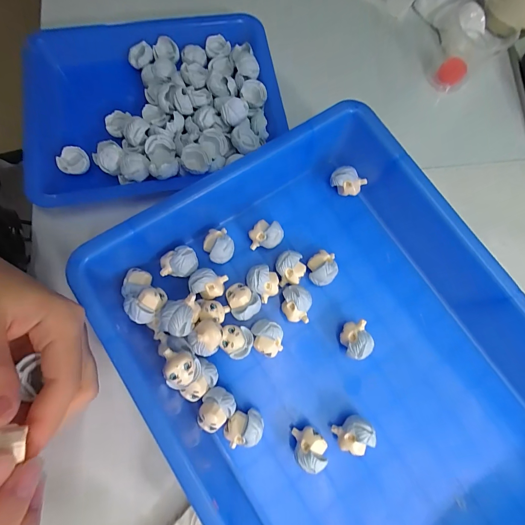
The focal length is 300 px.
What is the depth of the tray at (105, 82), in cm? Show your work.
Endpoints: (22, 120), (281, 96)
Physical size ≈ 23.0 cm
Size in pixels = √((281 - 22)² + (120 - 96)²) = 260 px
Distance = focal length · physical size / size in pixels = 300 · 23.0 / 260 = 26.5 cm
